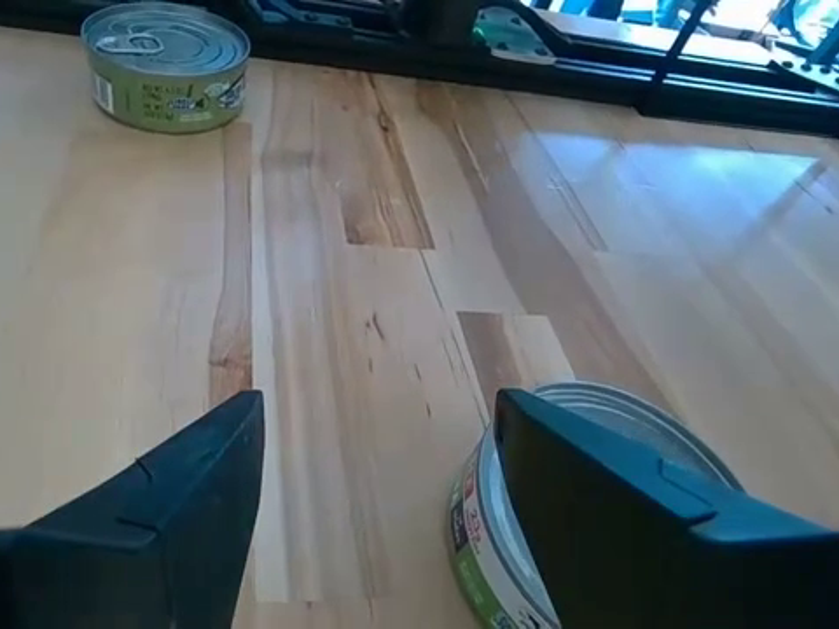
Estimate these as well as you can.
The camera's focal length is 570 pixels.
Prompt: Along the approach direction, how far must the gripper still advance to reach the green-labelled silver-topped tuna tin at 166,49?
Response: That'd be 0.237 m.

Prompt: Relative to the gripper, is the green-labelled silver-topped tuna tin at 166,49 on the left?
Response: Yes.

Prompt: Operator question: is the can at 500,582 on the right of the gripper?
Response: Yes.

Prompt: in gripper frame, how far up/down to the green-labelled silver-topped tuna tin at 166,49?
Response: The gripper should go 0.082 m up.

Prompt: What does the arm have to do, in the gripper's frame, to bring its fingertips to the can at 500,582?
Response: Shift 0.033 m right, 0.062 m down and 0.018 m forward.

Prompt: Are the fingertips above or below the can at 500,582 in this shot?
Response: The fingertips appear above the can at 500,582 in the shot.

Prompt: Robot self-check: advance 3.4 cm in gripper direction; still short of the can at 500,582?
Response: No.

